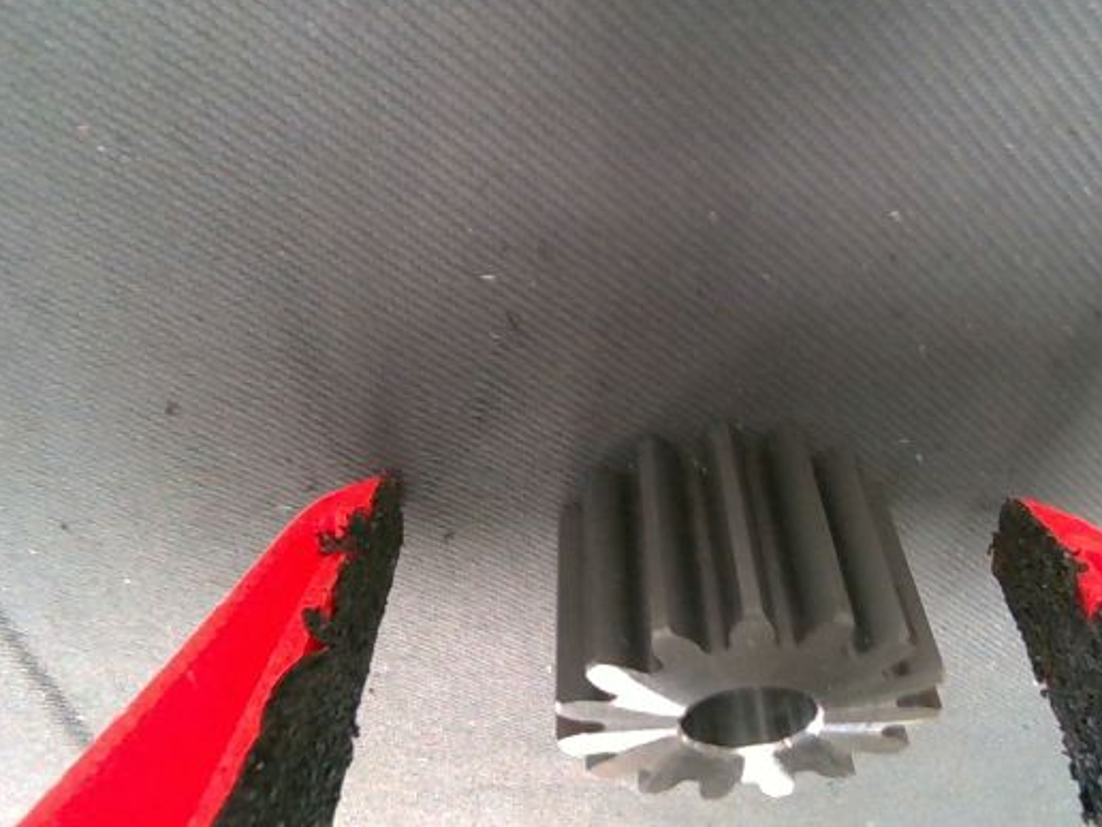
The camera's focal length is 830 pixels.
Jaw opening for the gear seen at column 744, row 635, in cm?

3.8

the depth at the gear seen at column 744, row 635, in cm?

7.5

